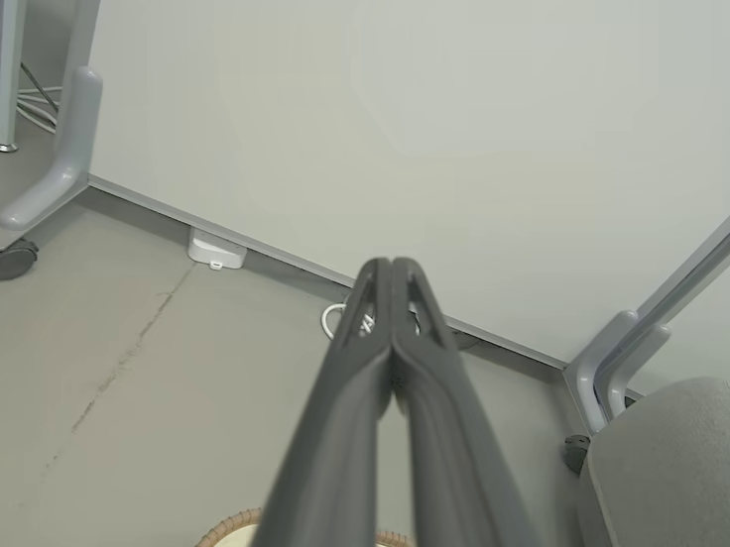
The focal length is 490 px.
Would you say the surface at (143, 299) lies more than 40 cm from where the camera is? Answer yes or no. yes
What is the depth value of the surface at (553, 222)? 77 cm
Compute the depth of the surface at (551, 33) in camera coordinates. 60 cm
What's the z-distance of the surface at (110, 170) from the camera? 78 cm
How much distance separates the camera from the surface at (77, 94)? 70 cm
